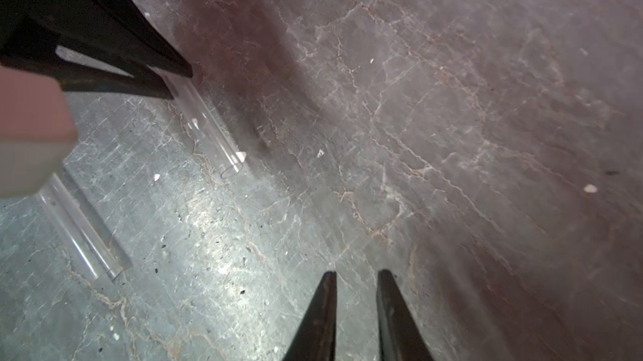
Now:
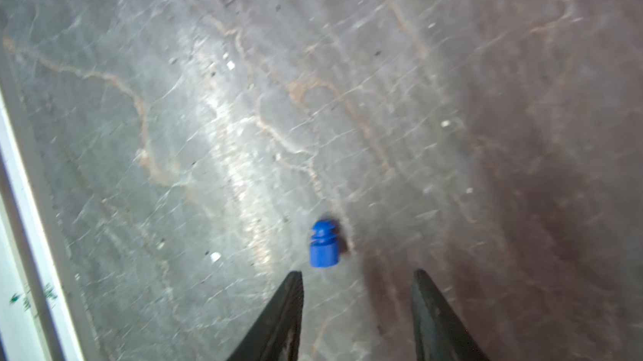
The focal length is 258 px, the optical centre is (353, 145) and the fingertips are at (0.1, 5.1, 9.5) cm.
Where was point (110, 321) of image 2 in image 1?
out of view
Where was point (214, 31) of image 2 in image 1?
[103, 307]
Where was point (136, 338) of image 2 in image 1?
out of view
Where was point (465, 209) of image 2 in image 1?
out of view
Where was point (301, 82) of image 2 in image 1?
[178, 338]
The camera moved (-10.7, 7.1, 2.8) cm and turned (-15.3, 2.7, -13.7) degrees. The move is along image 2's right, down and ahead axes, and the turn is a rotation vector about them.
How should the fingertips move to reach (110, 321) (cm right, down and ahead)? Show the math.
Match in image 1: out of view, so can't triangulate
Depth by eye: about 14.4 cm
Right of the camera: about -13.6 cm
Down from the camera: about 9.3 cm
From the fingertips = (right, down, depth) - fingertips = (-13.6, 9.3, 14.4) - (0.1, 5.1, 9.5) = (-13.7, 4.2, 4.9) cm
Would closing now pinch that exact spot? no
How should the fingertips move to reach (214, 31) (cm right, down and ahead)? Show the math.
Match in image 1: (103, 307)
Lens distortion: small, but non-square pixels can throw off triangulation
Depth by eye: about 14.8 cm
Right of the camera: about -8.0 cm
Down from the camera: about -6.1 cm
From the fingertips = (right, down, depth) - fingertips = (-8.0, -6.1, 14.8) - (0.1, 5.1, 9.5) = (-8.1, -11.2, 5.3) cm
Would closing now pinch that exact spot? no
